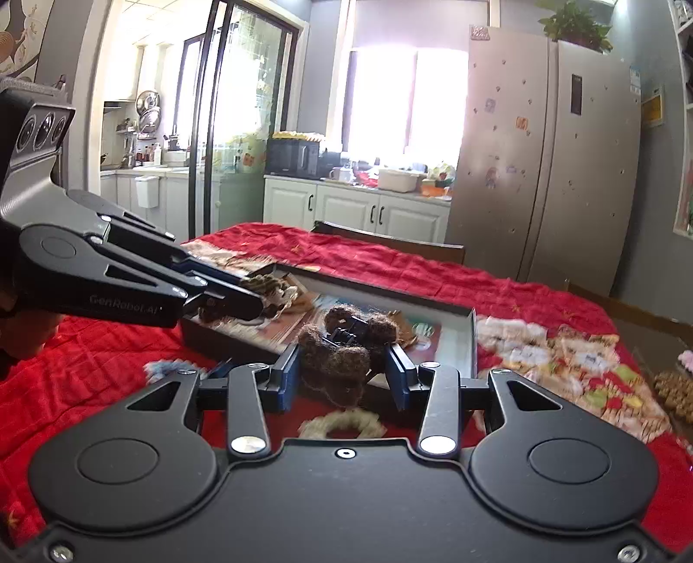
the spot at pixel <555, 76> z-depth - 104.5 centimeters
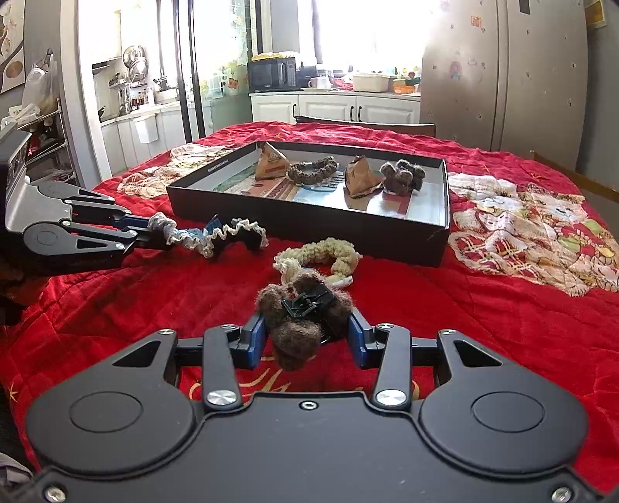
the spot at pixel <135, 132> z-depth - 280.1 centimeters
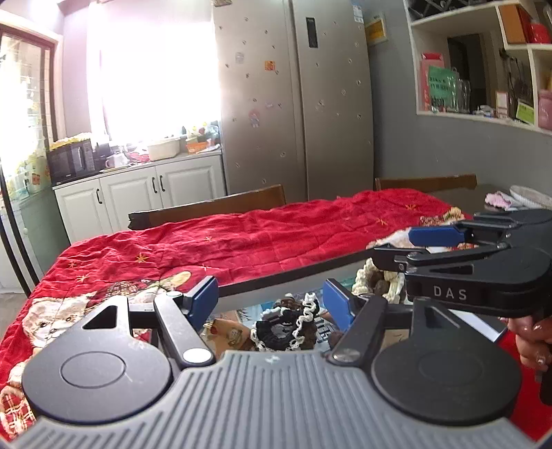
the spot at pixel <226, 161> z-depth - 134.5 centimeters
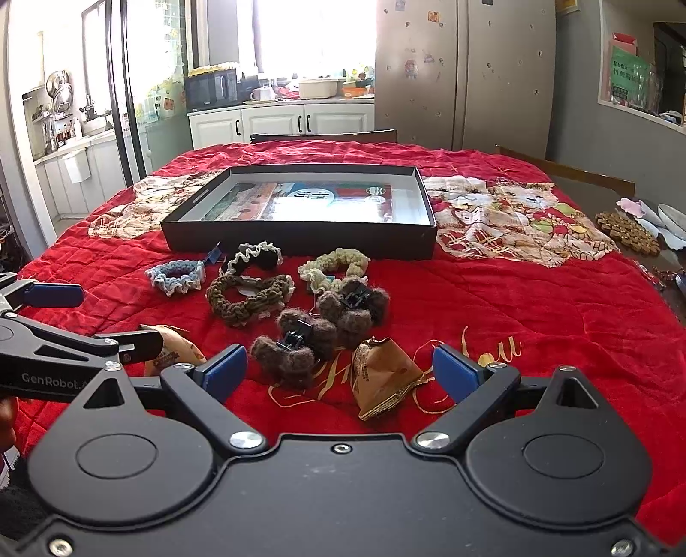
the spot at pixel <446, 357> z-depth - 11.2 centimeters
